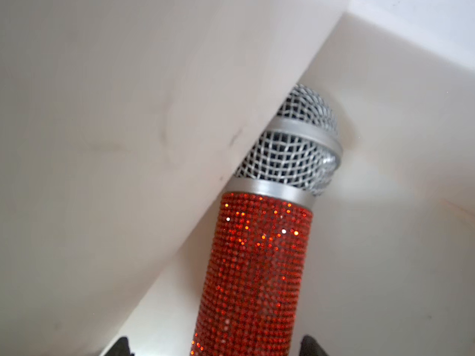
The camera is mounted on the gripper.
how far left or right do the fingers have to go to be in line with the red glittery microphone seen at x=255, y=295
For the red glittery microphone seen at x=255, y=295: 1.5 cm to the right.

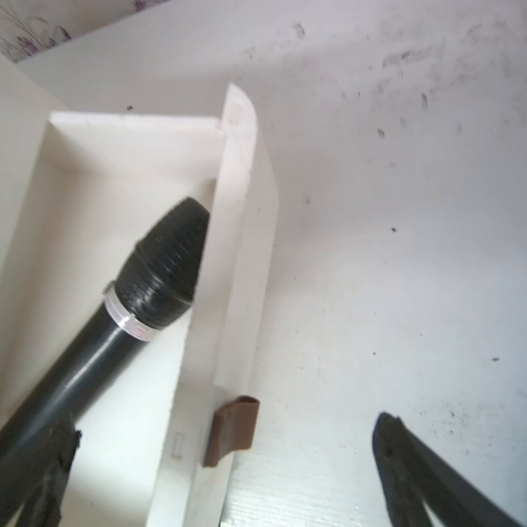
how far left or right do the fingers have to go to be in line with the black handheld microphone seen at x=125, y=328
For the black handheld microphone seen at x=125, y=328: 5.3 cm to the left.

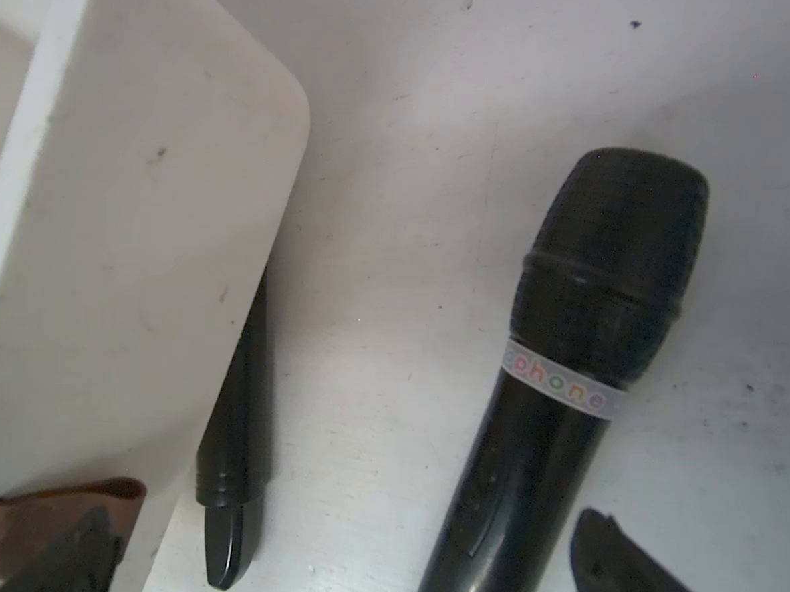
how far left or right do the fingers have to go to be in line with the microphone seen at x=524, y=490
For the microphone seen at x=524, y=490: 5.4 cm to the right.

